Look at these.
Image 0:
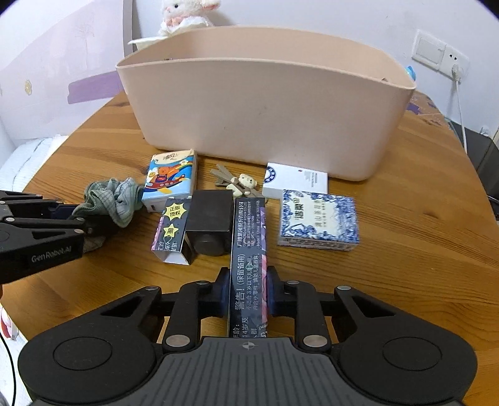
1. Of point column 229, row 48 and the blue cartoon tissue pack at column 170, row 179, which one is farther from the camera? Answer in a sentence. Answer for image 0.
The farther one is point column 229, row 48.
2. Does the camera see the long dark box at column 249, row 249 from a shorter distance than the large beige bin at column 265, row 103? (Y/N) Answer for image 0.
Y
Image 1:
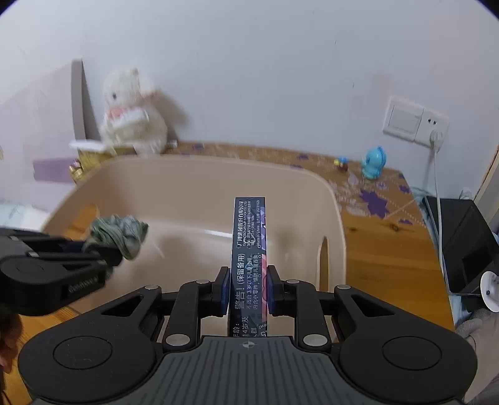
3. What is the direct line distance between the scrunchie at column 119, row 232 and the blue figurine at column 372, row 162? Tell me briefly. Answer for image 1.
~470 mm
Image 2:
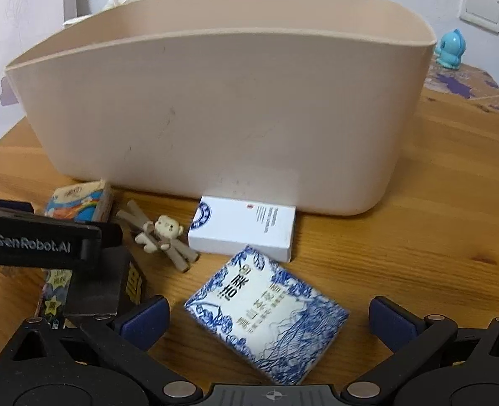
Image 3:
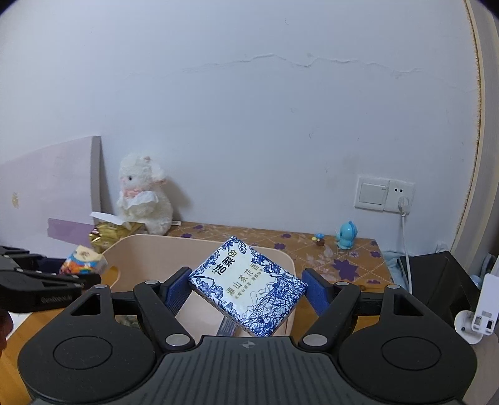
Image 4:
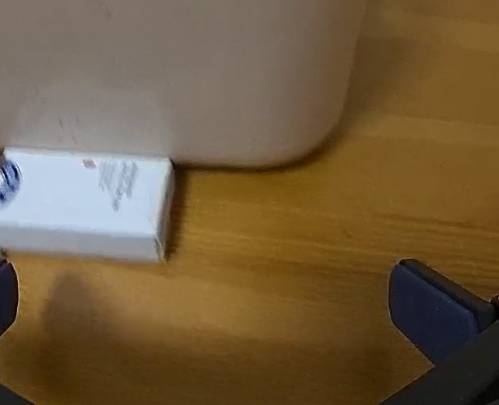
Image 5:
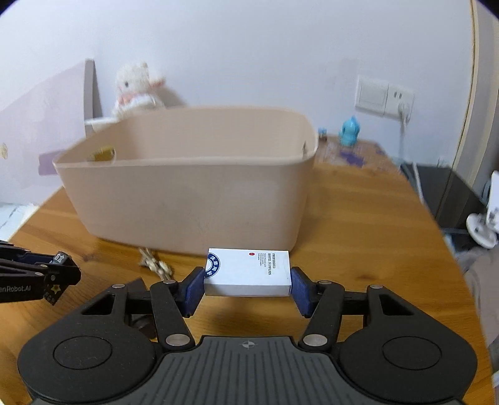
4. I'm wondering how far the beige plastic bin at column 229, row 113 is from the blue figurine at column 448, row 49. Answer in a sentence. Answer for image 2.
That's roughly 475 mm.
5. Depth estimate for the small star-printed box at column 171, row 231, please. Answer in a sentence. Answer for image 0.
It's 169 mm away.
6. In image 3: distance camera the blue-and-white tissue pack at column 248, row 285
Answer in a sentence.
The blue-and-white tissue pack at column 248, row 285 sits about 121 mm away.
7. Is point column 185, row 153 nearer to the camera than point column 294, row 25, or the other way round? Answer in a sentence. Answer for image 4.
I'd say point column 294, row 25.
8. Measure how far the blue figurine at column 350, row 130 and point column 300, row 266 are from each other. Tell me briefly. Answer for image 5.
Straight line: 423 mm.
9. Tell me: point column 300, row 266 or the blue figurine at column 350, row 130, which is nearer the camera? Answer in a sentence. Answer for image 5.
That would be point column 300, row 266.
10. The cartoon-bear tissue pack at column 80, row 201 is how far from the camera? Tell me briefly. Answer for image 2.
197 mm from the camera.
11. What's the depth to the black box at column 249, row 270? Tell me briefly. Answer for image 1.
Roughly 128 mm from the viewpoint.
